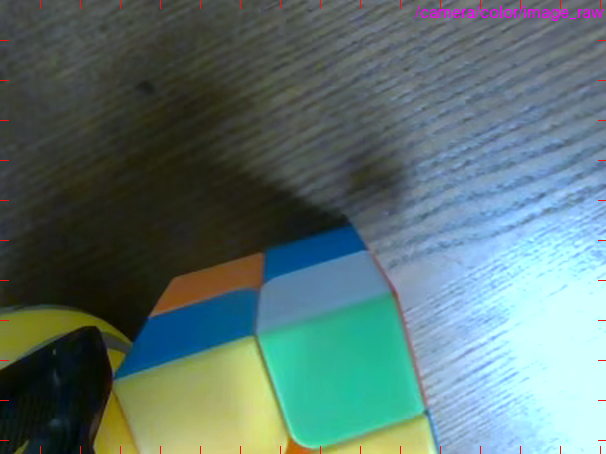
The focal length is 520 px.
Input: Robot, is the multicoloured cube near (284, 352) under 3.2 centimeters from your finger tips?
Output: Yes
